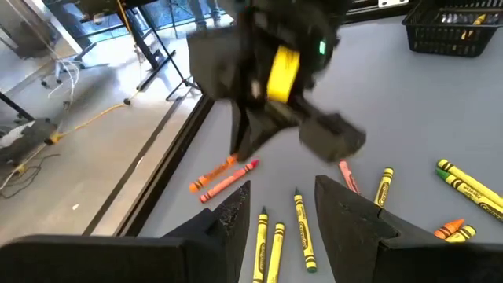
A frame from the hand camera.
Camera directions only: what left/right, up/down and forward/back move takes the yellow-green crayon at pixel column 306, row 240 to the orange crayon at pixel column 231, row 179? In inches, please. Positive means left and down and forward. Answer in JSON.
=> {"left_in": 3.2, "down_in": -1.9, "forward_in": 3.4}
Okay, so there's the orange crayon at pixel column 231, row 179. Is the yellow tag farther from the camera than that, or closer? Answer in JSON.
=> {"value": "closer"}
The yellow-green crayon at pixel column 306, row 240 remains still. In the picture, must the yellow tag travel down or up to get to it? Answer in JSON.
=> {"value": "down"}
